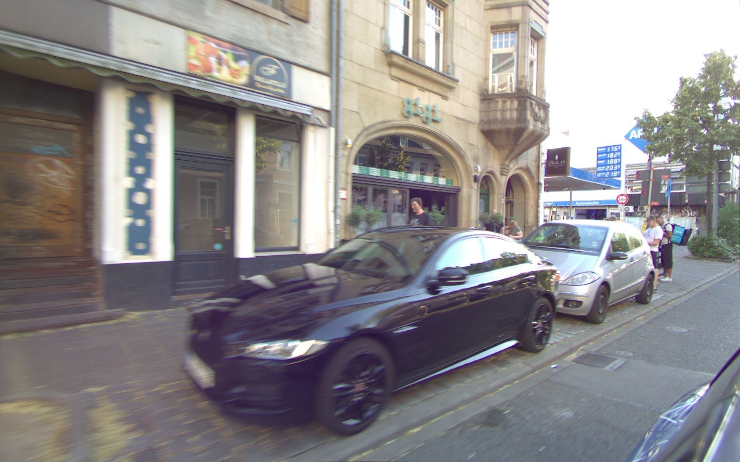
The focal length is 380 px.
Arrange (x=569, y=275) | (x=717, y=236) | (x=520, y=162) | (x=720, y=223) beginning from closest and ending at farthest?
(x=569, y=275) < (x=520, y=162) < (x=717, y=236) < (x=720, y=223)

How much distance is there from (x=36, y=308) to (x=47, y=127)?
106 inches

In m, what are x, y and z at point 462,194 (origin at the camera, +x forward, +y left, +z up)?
(11.40, -2.90, 0.91)

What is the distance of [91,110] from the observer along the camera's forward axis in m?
5.97

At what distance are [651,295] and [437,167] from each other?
6650 mm

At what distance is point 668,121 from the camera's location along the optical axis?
18.4 meters

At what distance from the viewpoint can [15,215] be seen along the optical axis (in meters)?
5.61

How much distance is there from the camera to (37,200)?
576 centimetres

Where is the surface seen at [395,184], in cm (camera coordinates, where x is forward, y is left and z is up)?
(972, -77, 102)

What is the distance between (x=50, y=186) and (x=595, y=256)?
8.92 meters

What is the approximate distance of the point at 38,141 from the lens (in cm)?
575

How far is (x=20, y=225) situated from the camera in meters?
5.65

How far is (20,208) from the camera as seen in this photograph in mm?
5648

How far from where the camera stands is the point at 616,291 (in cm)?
624

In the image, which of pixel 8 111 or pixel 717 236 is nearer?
pixel 8 111

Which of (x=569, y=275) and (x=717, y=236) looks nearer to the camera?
(x=569, y=275)

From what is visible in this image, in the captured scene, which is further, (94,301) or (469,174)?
(469,174)

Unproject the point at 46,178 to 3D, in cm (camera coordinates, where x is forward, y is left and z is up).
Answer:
(582, 484, 71)

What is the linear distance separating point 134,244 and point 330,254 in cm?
324

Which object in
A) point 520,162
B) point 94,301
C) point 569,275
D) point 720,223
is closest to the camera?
point 94,301

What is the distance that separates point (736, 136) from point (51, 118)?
950 inches

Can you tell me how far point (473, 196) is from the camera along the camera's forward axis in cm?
1141

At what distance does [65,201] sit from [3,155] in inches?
36.5
